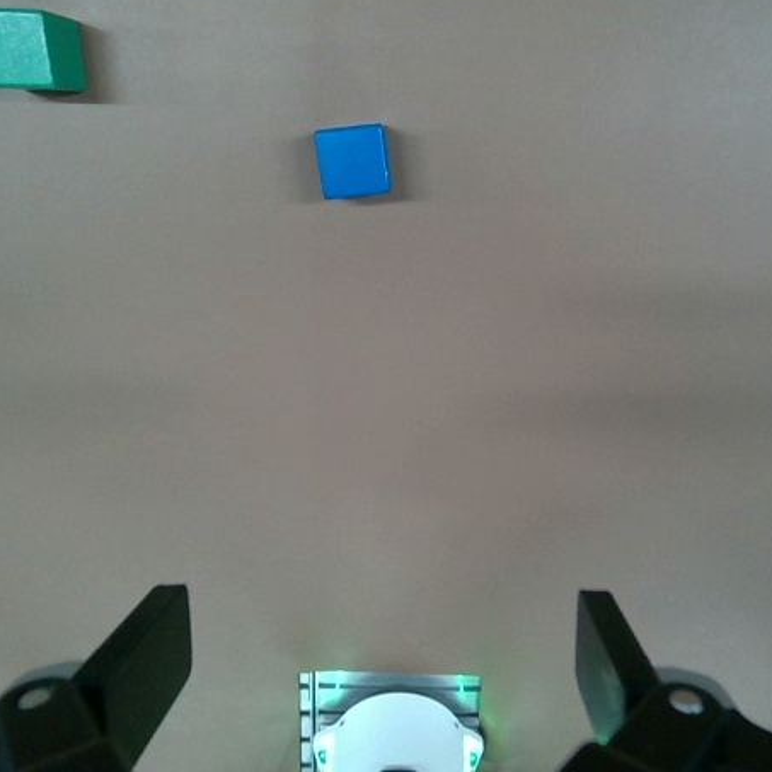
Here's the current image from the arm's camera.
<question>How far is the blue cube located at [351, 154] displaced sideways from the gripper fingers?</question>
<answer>4.6 cm to the left to line up with the blue cube located at [351, 154].</answer>
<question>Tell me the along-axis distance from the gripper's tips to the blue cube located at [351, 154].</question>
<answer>34.1 cm along the approach axis.</answer>
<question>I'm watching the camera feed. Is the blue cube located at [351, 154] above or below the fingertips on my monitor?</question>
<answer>In the image, the blue cube located at [351, 154] is above the fingertips.</answer>
